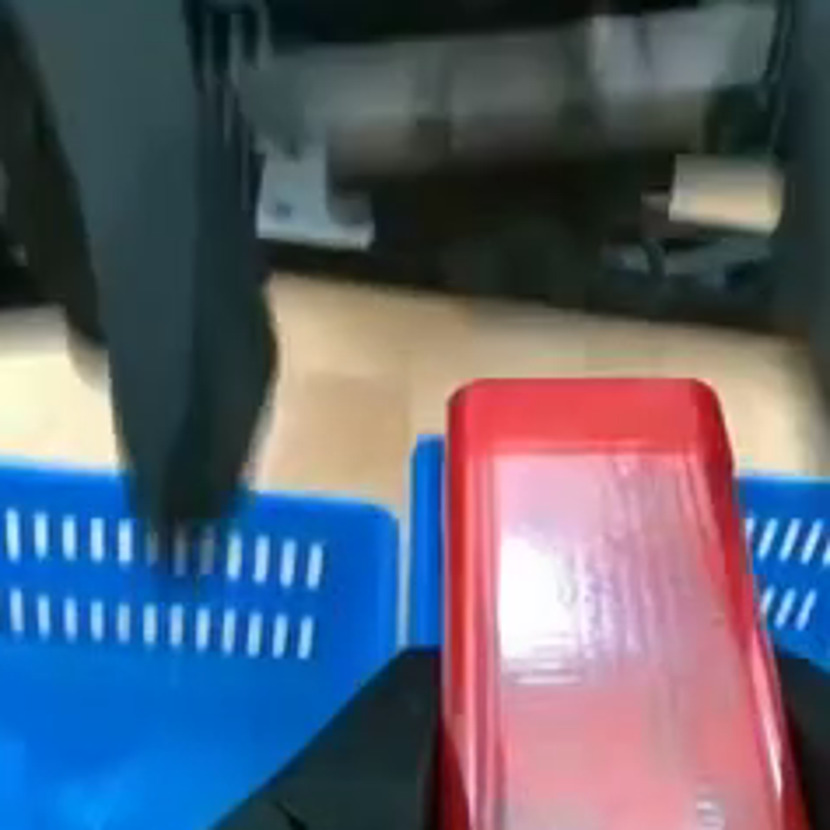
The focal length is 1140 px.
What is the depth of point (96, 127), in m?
0.121
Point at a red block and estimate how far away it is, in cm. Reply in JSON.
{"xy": [621, 681], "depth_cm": 8.7}
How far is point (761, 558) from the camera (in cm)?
34.7
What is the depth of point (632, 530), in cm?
9.8
